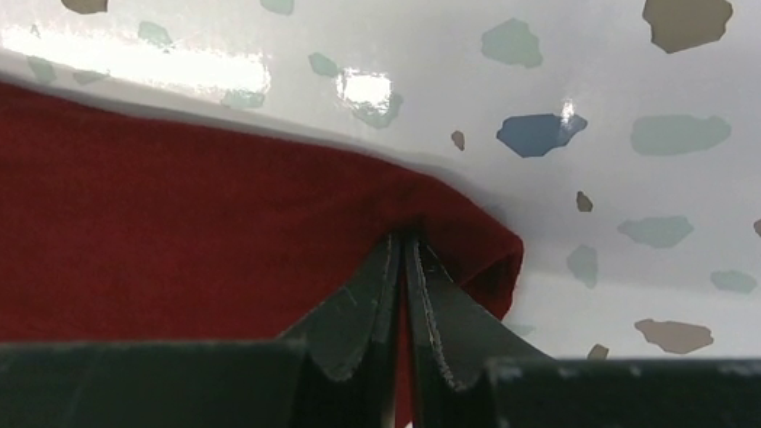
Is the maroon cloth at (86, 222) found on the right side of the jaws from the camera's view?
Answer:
nope
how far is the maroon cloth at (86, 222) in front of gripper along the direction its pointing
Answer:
10 millimetres more.
